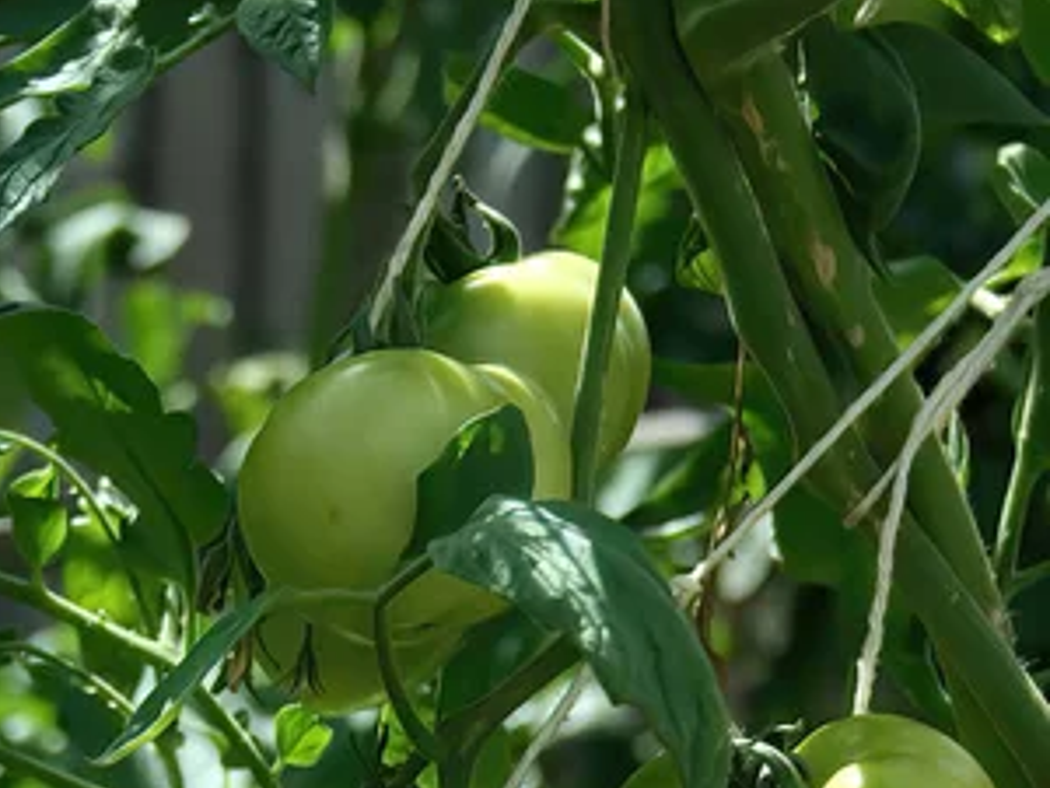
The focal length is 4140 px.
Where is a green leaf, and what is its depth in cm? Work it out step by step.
Position in the image: (607, 625)
Opposite edges: (495, 502), (726, 782)
Size in the image = sqrt((726 - 495)^2 + (782 - 502)^2) = 363 px
True size: about 6.4 cm
Depth = focal length * true size / size in the image = 4140 * 6.4 / 363 = 73.0 cm
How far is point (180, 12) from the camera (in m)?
0.845
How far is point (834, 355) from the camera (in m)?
0.861
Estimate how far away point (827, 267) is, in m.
0.857
